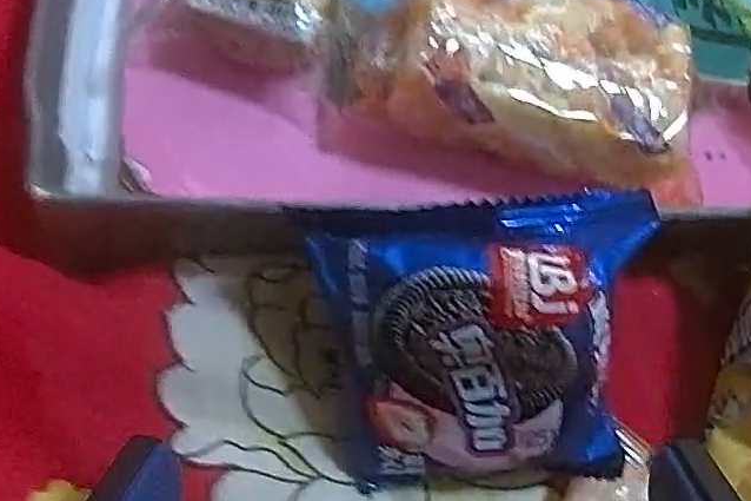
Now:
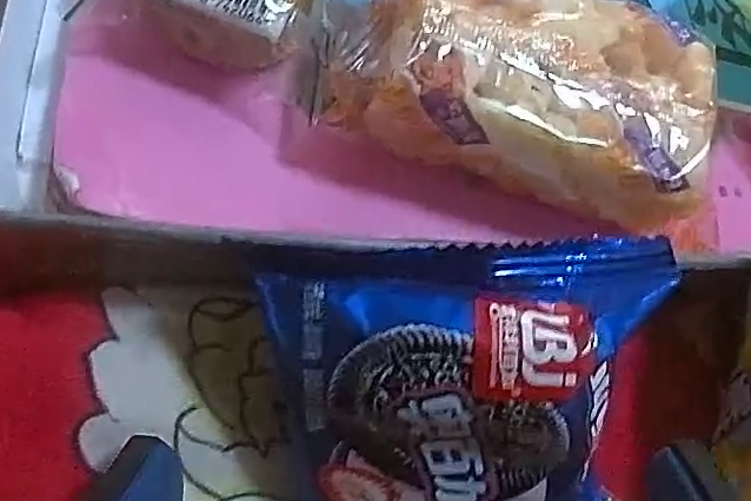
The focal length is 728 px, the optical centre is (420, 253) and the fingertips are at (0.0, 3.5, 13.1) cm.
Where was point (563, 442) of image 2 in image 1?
[571, 361]
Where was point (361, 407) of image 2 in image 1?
[401, 341]
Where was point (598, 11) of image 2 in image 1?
[583, 3]
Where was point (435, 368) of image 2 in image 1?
[460, 303]
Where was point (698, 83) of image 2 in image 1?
[675, 60]
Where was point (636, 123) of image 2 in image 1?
[620, 97]
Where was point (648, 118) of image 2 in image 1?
[631, 92]
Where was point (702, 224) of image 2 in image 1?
[686, 182]
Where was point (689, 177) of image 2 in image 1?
[670, 141]
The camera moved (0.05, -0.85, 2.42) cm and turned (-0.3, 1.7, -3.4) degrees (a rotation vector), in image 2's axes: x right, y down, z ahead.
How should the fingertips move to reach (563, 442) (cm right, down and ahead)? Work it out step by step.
Same point in image 1: (571, 361)
Lens distortion: small
Corrected for the turn = (571, 361) rotated by (0.3, -1.7, 3.4) degrees = (542, 365)
Shift in y = 365 − 442 = -77 px
Pixels from centre = 365 − 253 = 112 px
Depth = (focal length × move down − pixels from centre × move ahead) ÷ shift = (728 × (-0.85) − 112 × 2.42) ÷ (-77) = (-618.8 − 271.04) ÷ (-77) = -889.84 ÷ (-77) = 11.6 cm
Right of the camera ≈ 2.4 cm
Down from the camera ≈ 3.1 cm
Offset = (right, down, depth) − fingertips = (2.4, 3.1, 11.6) − (0.0, 3.5, 13.1) = (2.4, -0.4, -1.5) cm
Would closing now pinch that exact spot? maybe
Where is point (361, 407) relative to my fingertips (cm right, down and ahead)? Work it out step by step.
Same point in image 1: (401, 341)
Lens distortion: small
Corrected for the turn = (401, 341) rotated by (0.3, -1.7, 3.4) degrees = (374, 335)
Shift in y = 335 − 407 = -72 px
Pixels from centre = 335 − 253 = 82 px
Depth = (focal length × move down − pixels from centre × move ahead) ÷ shift = (728 × (-0.85) − 82 × 2.42) ÷ (-72) = (-618.8 − 198.44) ÷ (-72) = -817.24 ÷ (-72) = 11.4 cm
Right of the camera = (x − centre x) × depth ÷ focal length = (361 − 420) × 11.4 ÷ 728 = -0.9 cm
Down from the camera = (y − centre y) × depth ÷ focal length = (407 − 253) × 11.4 ÷ 728 = 2.4 cm
Offset = (right, down, depth) − fingertips = (-0.9, 2.4, 11.4) − (0.0, 3.5, 13.1) = (-0.9, -1.1, -1.7) cm
Would closing now pinch that exact spot? maybe
